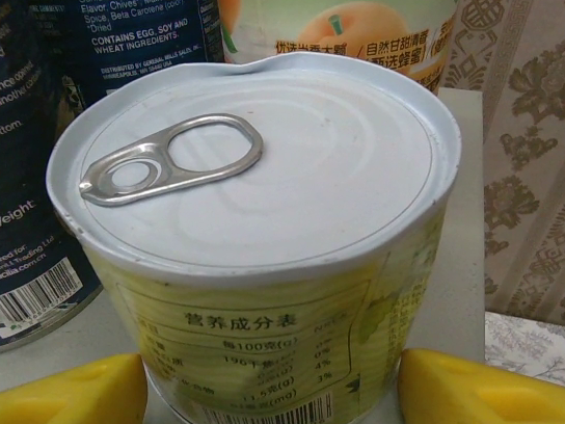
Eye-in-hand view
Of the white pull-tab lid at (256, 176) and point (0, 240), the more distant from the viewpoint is point (0, 240).
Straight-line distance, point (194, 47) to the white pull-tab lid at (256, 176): 10 centimetres.
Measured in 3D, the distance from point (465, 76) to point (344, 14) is 32 centimetres.
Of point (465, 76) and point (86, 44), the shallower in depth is point (86, 44).
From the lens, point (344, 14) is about 10 centimetres away.
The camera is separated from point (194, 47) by 14 centimetres.
